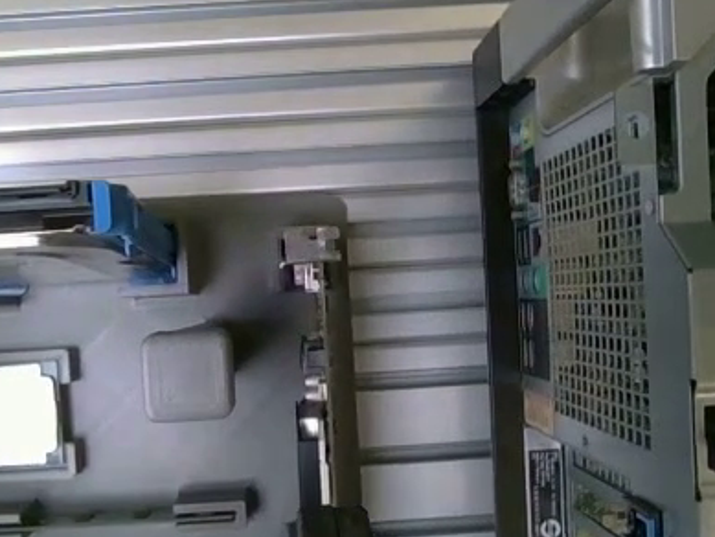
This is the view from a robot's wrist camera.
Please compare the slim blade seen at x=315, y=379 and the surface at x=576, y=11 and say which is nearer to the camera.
the surface at x=576, y=11
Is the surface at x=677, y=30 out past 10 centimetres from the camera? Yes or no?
yes
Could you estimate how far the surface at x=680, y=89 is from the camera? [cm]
23.9 centimetres
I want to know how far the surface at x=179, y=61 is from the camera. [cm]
37.9 centimetres
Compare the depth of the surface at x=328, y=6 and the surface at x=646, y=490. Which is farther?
the surface at x=328, y=6
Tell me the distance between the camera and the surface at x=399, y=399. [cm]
38.3 centimetres
